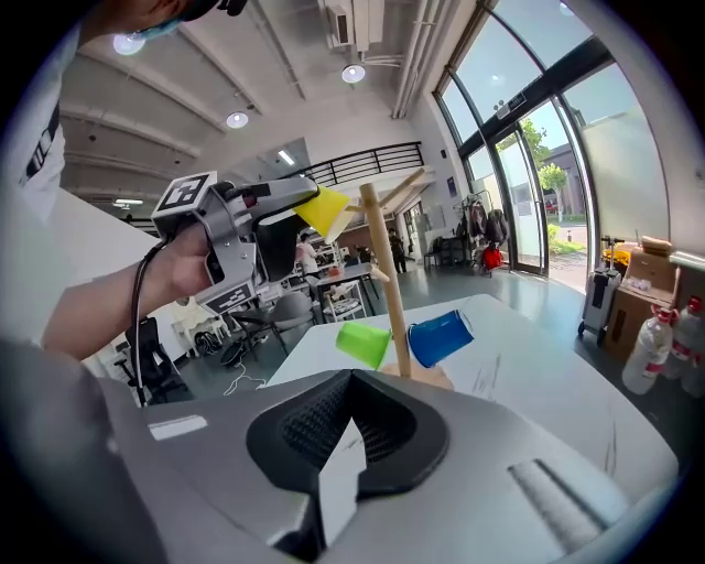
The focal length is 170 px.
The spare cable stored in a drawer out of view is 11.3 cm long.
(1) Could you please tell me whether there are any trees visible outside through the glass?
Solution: Yes, there are.
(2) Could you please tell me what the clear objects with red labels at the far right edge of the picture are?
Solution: Large plastic bottles
(3) What's the additional depth of the surface at [436, 261] compared with the surface at [459, 243] in m? Format: JSON
Solution: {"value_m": 0.83}
(4) Give the depth of the pole near [382, 275] relative to the camera. I need it in m. Format: JSON
Solution: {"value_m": 0.21}
(5) Please tell me the depth of the surface at [484, 160] as seen from the camera. I need it in m. Format: JSON
Solution: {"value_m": 2.30}
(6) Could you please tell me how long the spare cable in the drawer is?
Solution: 11.3 cm
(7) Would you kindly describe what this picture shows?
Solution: In a bright, high-ceilinged room, a person uses a hand-held gripper at a wooden rack with colourful cups on it, which stands on a white table.
(8) Kindly provide the distance between the surface at [391, 147] and the pole near [382, 275]. I need it in m. Format: JSON
Solution: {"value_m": 5.57}
